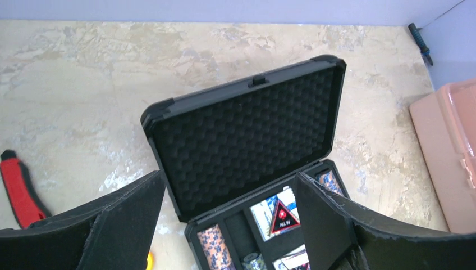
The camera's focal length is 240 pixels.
Comparing the handle located at <30, 211> with the case located at <238, 134>, the fingertips are nearer to the case.
